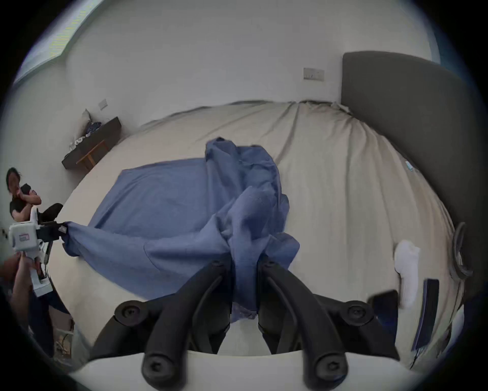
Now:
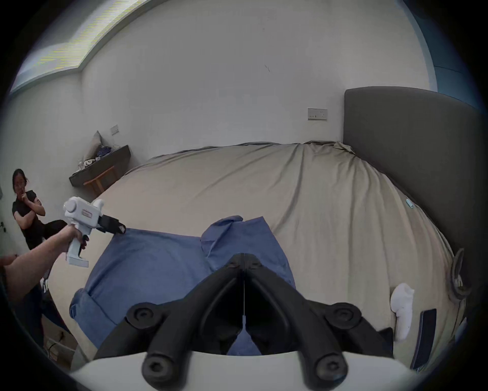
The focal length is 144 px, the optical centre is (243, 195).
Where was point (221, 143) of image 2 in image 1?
[213, 103]
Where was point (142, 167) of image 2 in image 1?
[133, 134]
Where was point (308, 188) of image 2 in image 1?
[301, 138]
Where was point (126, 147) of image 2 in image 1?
[116, 118]
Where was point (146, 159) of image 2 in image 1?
[136, 127]
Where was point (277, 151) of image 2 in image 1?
[270, 108]
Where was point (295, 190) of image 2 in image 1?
[288, 139]
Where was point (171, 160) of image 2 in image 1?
[162, 123]
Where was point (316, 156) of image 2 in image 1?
[311, 113]
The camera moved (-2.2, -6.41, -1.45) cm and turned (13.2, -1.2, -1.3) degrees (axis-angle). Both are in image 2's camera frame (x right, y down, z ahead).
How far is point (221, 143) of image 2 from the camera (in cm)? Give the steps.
Same point in image 1: (213, 103)
Lens distortion: too large to triangulate
Depth by eye ≈ 123.4 cm
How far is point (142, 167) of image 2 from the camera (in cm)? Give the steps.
Same point in image 1: (133, 134)
Lens distortion: too large to triangulate
Depth by eye ≈ 112.2 cm
